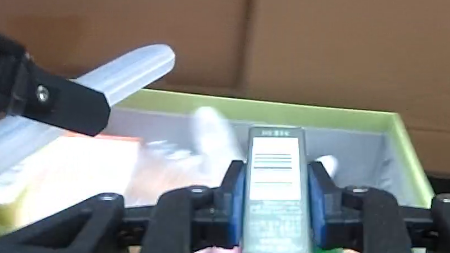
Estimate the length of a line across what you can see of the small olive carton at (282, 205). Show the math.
True span ≈ 1.7 cm
Endpoints: (244, 205), (308, 205)
Apparent span = 308 - 244 = 64 px
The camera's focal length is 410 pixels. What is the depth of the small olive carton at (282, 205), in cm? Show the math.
Depth = focal length * true span / apparent span = 410 * 1.7 / 64 = 10.9 cm
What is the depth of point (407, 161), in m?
0.258
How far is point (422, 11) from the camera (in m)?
0.294
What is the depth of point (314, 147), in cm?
31.5
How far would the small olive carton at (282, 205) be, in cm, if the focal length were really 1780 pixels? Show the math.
Depth = focal length * true span / apparent span = 1780 * 1.7 / 64 = 47.3 cm
